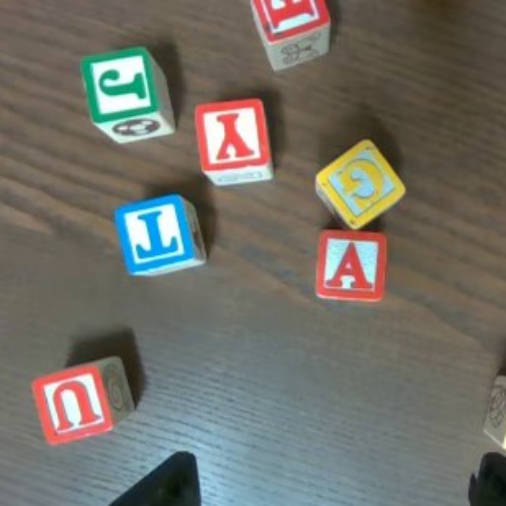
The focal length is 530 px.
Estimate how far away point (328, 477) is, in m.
0.266
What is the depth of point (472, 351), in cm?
26.8
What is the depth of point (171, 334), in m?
0.262
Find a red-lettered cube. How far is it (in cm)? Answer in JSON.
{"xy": [84, 395], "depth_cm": 23.1}
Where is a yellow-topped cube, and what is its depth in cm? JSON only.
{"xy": [359, 187], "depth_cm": 23.6}
